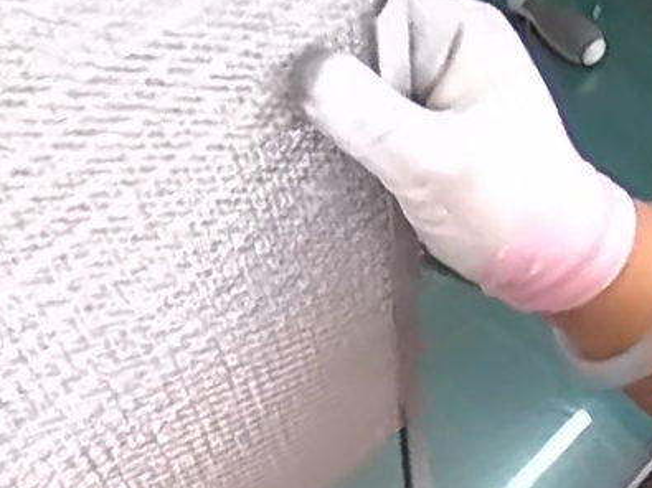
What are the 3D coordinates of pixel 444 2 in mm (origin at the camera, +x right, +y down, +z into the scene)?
(35, -72, 302)

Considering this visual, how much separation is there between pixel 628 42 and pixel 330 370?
0.552 metres

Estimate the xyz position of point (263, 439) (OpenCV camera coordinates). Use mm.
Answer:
(-23, 73, 386)

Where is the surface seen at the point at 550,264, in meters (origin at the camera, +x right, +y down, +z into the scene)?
(0.072, 0.007, 0.323)

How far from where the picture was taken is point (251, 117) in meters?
0.289

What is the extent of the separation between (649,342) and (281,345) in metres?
0.127

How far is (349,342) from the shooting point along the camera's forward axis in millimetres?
387

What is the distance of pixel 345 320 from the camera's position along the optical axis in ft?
1.239

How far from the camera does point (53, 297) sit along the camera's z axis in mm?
276

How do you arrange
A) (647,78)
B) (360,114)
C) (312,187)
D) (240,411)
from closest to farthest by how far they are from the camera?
(360,114) < (312,187) < (240,411) < (647,78)

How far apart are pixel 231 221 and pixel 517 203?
0.292ft

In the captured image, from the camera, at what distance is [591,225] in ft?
1.088

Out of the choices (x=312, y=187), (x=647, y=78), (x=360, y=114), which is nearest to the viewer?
(x=360, y=114)

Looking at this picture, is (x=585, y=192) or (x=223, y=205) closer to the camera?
(x=223, y=205)

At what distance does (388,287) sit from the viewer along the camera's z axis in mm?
385

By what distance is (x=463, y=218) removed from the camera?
1.005 feet

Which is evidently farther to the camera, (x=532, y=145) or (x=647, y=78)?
(x=647, y=78)

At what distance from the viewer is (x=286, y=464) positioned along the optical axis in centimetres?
40.7

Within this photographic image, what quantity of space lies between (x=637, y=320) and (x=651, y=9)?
51.3 centimetres

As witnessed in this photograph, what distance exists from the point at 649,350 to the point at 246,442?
149 millimetres

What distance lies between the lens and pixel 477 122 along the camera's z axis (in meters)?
0.311

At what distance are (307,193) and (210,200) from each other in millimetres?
37

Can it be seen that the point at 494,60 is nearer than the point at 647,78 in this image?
Yes
